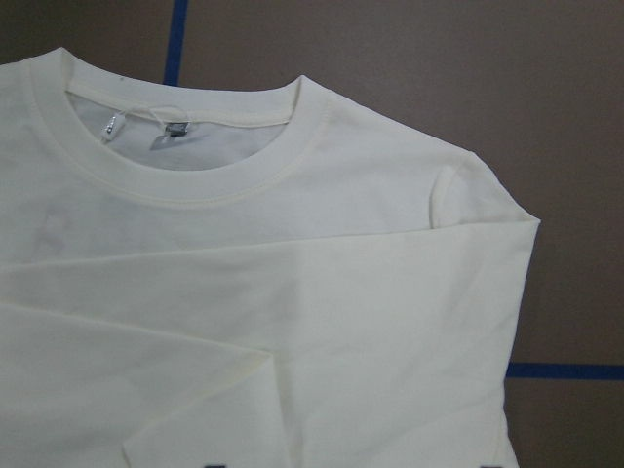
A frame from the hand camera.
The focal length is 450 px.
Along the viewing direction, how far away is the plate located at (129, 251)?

not visible

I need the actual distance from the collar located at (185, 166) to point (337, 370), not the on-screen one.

about 16.6 cm

